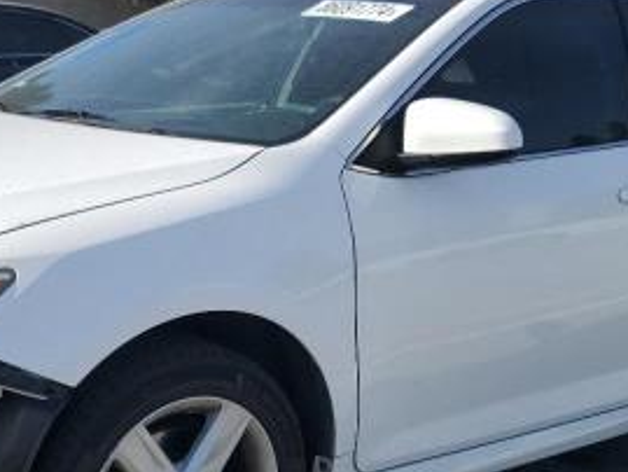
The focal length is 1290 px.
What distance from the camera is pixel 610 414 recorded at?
4130 millimetres

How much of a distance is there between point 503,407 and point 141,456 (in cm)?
124

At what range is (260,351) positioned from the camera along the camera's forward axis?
3.28 metres

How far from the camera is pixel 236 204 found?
3.11 m

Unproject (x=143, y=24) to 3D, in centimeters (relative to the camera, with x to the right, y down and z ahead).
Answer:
(-60, -74, 459)

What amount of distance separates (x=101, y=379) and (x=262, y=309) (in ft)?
1.48

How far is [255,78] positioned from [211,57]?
281 mm

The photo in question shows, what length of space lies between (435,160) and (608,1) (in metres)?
1.23

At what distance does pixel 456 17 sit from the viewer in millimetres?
3777

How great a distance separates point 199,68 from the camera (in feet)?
13.1

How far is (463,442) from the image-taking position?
12.0 feet

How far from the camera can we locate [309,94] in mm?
3607

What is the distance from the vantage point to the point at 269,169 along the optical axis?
323 centimetres

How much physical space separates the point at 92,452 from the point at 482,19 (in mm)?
1781

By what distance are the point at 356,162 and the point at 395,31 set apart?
0.57 metres

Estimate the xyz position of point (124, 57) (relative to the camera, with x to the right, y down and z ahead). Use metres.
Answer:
(-0.63, -0.59, 4.29)

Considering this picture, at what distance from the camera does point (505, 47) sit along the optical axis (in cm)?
389

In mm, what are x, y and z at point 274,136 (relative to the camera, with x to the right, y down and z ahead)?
(-105, -258, 3397)
